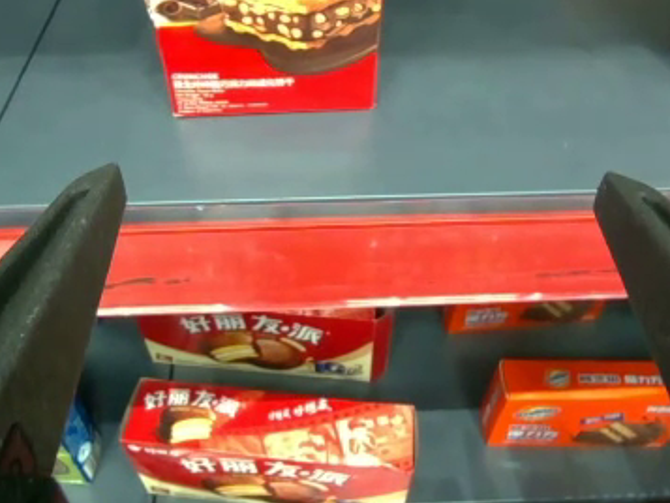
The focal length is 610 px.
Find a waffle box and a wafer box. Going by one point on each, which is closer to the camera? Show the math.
Waffle box: pixel (276, 449), depth: about 46.5 cm
Wafer box: pixel (590, 404), depth: about 52.5 cm
Depths: 46.5 < 52.5
Closer to the camera: waffle box
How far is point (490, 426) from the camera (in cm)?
56.1
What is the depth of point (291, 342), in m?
0.573
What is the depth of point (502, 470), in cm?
55.6
